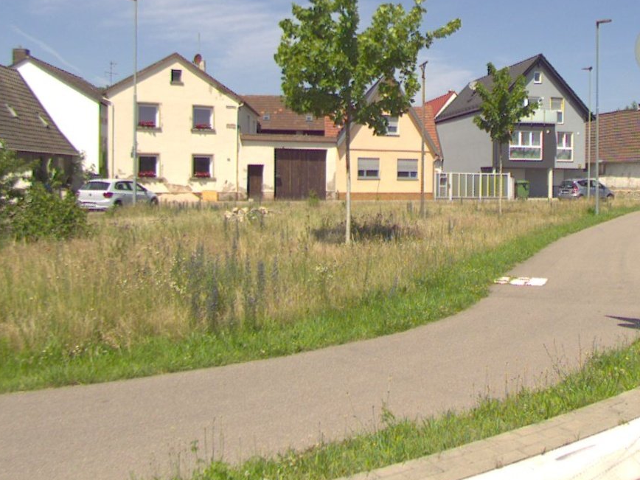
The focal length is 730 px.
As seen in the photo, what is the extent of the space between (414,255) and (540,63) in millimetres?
48077

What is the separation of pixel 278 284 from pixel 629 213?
84.2 ft

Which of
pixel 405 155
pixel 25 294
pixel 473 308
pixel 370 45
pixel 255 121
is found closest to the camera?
pixel 25 294

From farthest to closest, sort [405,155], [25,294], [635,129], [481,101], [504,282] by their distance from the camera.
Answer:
1. [635,129]
2. [405,155]
3. [481,101]
4. [504,282]
5. [25,294]

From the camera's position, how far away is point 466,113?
60360mm

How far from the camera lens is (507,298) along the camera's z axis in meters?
10.4

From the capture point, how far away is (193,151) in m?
41.9

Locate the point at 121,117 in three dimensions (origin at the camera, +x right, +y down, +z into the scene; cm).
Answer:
(-1076, -643, 4031)

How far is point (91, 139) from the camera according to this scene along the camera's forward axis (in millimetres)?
49622

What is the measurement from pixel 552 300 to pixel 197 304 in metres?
4.98

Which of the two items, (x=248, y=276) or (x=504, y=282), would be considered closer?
(x=248, y=276)

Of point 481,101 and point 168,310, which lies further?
point 481,101

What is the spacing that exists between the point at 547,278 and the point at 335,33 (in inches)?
262

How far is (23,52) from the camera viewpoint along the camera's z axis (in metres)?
49.5

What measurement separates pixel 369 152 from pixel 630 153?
26165 mm

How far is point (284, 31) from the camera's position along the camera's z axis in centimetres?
1469

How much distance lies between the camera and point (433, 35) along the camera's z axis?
1458 centimetres

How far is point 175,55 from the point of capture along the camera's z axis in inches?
1620

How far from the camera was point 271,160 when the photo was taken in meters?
43.7

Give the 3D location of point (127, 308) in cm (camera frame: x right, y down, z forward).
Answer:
(-200, 68, 789)

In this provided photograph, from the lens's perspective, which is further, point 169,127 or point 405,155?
point 405,155

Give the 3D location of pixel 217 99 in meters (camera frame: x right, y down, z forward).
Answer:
(-5.88, -7.76, 42.22)

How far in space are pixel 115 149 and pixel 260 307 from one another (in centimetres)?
3416
